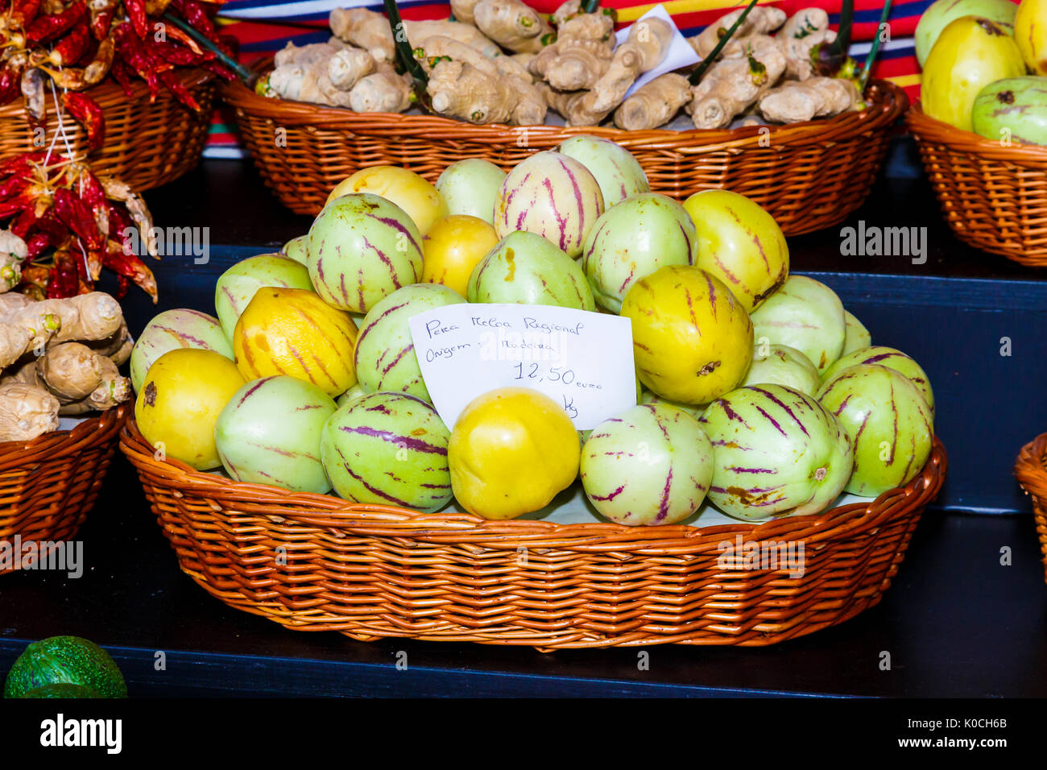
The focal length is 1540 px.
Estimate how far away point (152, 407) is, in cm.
96.7
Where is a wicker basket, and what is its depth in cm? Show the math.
Pixel: (516, 566)
Edge pixels: (171, 540), (887, 585)
Apparent size = sqrt((887 - 171)^2 + (585 - 540)^2) = 717 px
True size: about 42.7 cm
Depth = focal length * true size / apparent size = 1540 * 42.7 / 717 = 91.7 cm
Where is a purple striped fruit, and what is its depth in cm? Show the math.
Pixel: (775, 453)
Edge pixels: (698, 420), (848, 478)
Apparent size = sqrt((848 - 698)^2 + (478 - 420)^2) = 161 px
True size: about 9.5 cm
Depth = focal length * true size / apparent size = 1540 * 9.5 / 161 = 90.9 cm
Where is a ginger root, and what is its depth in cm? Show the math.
Pixel: (809, 100)
Edge pixels: (759, 107), (858, 93)
Apparent size = sqrt((858 - 759)^2 + (107 - 93)^2) = 100 px
True size: about 7.7 cm
Depth = focal length * true size / apparent size = 1540 * 7.7 / 100 = 118.6 cm
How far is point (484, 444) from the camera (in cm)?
87.4
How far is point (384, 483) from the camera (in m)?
0.91
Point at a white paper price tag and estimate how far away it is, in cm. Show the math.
Pixel: (527, 356)
Edge pixels: (415, 345), (634, 369)
Apparent size = sqrt((634 - 415)^2 + (369 - 345)^2) = 220 px
True size: about 13.2 cm
Depth = focal length * true size / apparent size = 1540 * 13.2 / 220 = 92.4 cm
